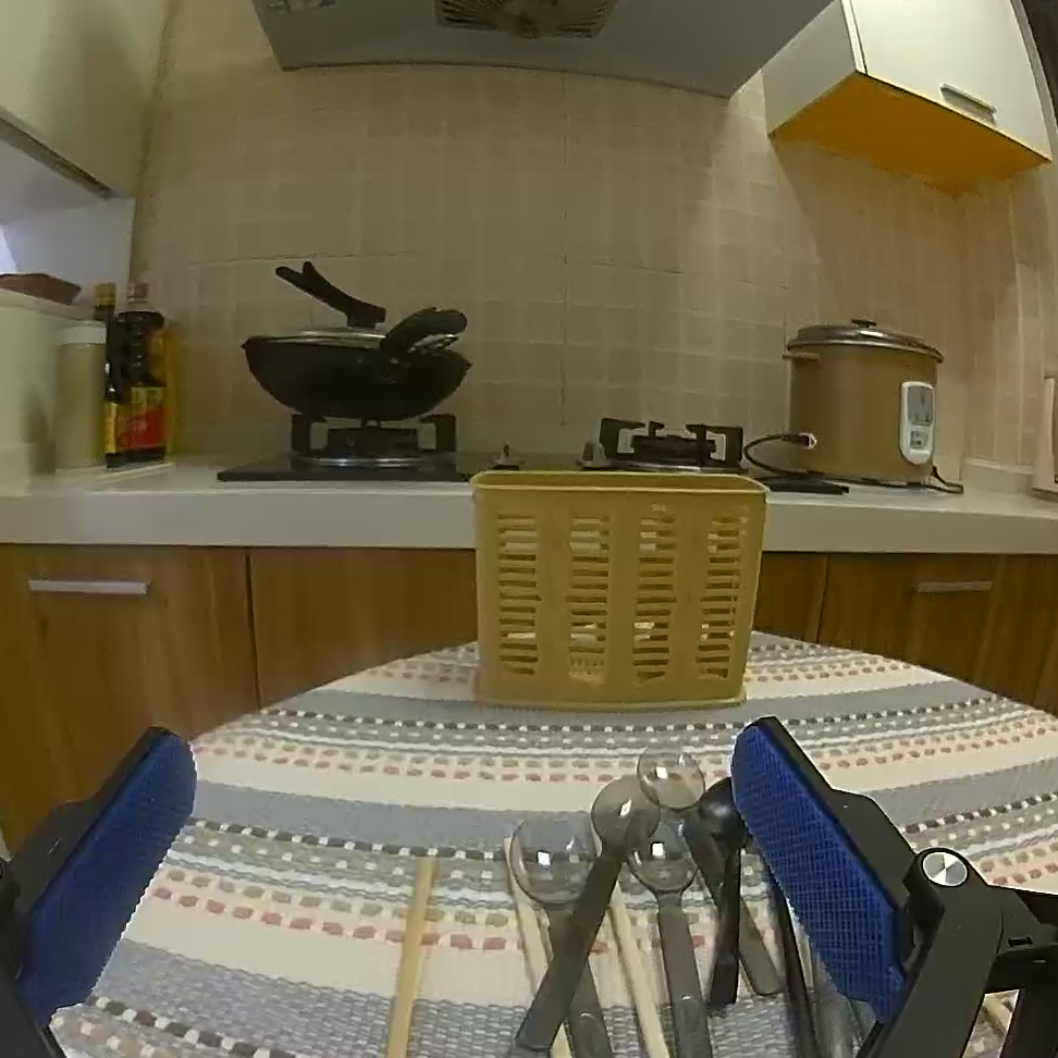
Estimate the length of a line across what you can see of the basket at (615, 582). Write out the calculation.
True size ~ 18.0 cm
Opposite edges: (477, 589), (755, 589)
Apparent size = 755 - 477 = 278 px
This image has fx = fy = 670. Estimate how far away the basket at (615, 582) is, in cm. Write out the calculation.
Depth = focal length * true size / apparent size = 670 * 18.0 / 278 = 43.4 cm
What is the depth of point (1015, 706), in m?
0.354
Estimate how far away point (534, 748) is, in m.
0.380
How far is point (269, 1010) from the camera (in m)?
0.188
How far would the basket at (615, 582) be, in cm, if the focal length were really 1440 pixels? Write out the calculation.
Depth = focal length * true size / apparent size = 1440 * 18.0 / 278 = 93.2 cm
